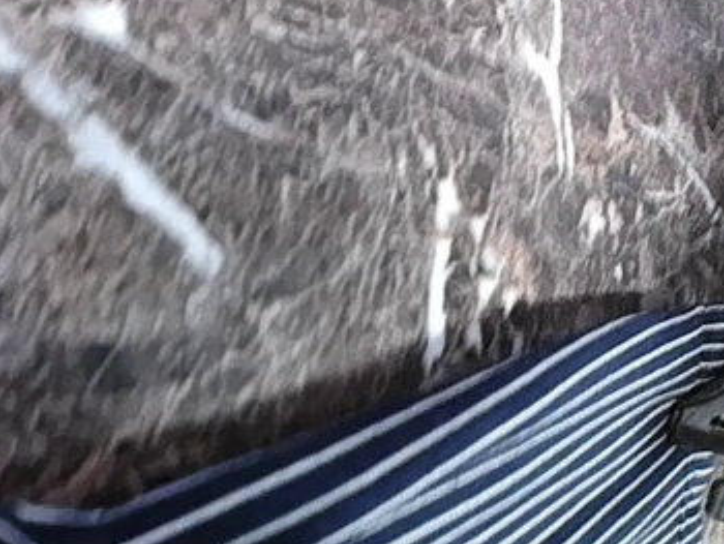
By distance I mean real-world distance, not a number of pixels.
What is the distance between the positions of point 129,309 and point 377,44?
71mm

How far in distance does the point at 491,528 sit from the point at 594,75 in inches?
5.08

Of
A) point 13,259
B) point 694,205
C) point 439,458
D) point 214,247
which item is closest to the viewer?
point 13,259

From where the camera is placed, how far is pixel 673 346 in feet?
0.731

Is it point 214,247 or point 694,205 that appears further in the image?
point 694,205

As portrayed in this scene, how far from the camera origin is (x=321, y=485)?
11.4 cm

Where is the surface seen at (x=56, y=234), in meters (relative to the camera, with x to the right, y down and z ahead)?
(-0.041, -0.005, 0.089)

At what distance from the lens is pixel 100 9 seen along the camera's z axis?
93 mm

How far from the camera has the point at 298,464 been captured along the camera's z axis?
112 mm

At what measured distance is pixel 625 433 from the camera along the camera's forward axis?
202 millimetres

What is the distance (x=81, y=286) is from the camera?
0.300ft

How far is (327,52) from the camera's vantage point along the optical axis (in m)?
0.124

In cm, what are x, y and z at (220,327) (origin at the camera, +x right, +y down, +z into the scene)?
(-2.2, 0.9, 10.8)

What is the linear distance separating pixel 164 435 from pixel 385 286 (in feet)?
0.170

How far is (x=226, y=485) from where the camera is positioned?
0.103 metres

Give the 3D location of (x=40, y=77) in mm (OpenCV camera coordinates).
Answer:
(-42, -27, 87)

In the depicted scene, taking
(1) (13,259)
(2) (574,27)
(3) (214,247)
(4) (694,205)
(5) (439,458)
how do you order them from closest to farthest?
(1) (13,259) < (3) (214,247) < (5) (439,458) < (2) (574,27) < (4) (694,205)

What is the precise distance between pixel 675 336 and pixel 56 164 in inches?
7.95

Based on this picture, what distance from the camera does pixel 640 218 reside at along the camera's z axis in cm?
21.8

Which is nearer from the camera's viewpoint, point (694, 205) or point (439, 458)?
point (439, 458)

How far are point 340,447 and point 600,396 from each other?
9.8cm

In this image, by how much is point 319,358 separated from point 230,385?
19 millimetres

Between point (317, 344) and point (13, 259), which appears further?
point (317, 344)
